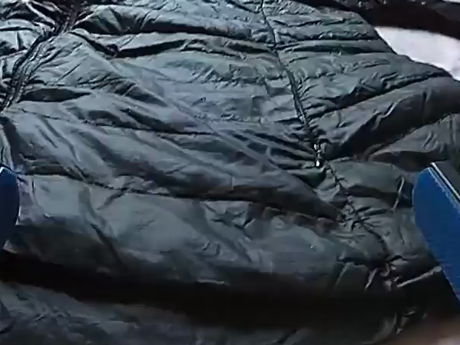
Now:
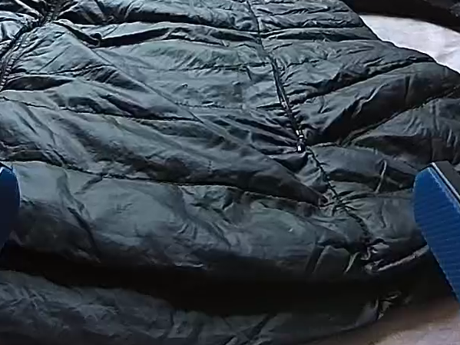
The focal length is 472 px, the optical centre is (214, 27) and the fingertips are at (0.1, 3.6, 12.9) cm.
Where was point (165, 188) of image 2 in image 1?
[186, 204]
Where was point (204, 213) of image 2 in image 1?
[226, 230]
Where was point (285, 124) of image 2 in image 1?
[303, 139]
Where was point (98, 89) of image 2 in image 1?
[117, 102]
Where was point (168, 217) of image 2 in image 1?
[190, 234]
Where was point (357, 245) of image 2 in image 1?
[376, 261]
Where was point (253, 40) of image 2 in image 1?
[270, 52]
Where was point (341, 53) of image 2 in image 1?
[357, 66]
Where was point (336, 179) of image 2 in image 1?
[355, 194]
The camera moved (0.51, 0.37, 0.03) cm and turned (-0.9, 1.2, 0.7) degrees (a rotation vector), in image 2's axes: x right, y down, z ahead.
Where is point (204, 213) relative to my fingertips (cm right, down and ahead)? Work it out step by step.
In image 1: (226, 230)
Lens distortion: too large to triangulate
Estimated depth ≈ 15.7 cm
Right of the camera ≈ -0.3 cm
Down from the camera ≈ 6.6 cm
Offset = (right, down, depth) - fingertips = (-0.3, 6.6, 15.7) - (0.1, 3.6, 12.9) = (-0.4, 3.0, 2.8) cm
Between the fingers? no
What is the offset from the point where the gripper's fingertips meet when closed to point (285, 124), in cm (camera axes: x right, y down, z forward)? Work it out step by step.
In image 1: (303, 139)
Lens distortion: small
With the camera's turn undone = (303, 139) rotated by (0.9, -1.2, -0.7) degrees = (294, 130)
Shift in x = 294 - 285 = 9 px, too small to triangulate
Estimated depth ≈ 24.4 cm
Right of the camera ≈ 3.8 cm
Down from the camera ≈ 5.2 cm
Offset = (right, down, depth) - fingertips = (3.8, 5.2, 24.4) - (0.1, 3.6, 12.9) = (3.7, 1.6, 11.5) cm
Between the fingers? no
